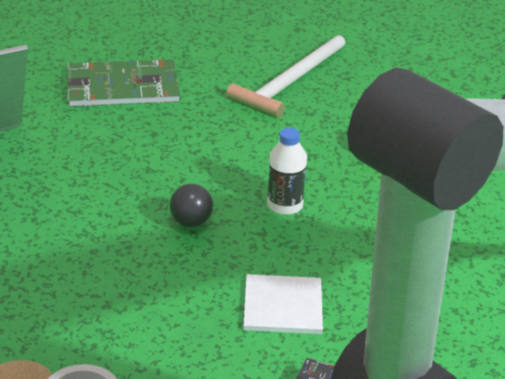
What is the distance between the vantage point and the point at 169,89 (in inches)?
76.19

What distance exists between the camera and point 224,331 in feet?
4.740

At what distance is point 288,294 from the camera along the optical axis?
149.7 centimetres

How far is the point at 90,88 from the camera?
1927mm

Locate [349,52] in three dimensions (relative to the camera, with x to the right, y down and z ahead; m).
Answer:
(0.192, -0.272, 2.104)

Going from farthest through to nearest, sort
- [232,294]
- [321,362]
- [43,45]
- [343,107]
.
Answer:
1. [43,45]
2. [343,107]
3. [232,294]
4. [321,362]

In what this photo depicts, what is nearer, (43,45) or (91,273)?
(91,273)

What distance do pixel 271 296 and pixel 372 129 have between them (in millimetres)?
573

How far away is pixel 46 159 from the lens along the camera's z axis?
1763 millimetres

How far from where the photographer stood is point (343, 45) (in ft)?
6.912

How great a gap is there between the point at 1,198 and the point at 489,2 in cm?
119.4

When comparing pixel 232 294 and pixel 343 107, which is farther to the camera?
pixel 343 107

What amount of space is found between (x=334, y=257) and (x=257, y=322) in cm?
19.5

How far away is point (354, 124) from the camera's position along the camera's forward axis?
978mm

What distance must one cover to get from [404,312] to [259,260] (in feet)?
1.713

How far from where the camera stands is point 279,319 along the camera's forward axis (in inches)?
57.30

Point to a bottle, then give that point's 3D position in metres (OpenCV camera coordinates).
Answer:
[286,174], at (0.052, -0.024, 1.619)

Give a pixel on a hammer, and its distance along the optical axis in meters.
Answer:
(282, 80), 1.958 meters

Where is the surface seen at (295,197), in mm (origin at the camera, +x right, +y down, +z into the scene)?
(67, 12, 1649)
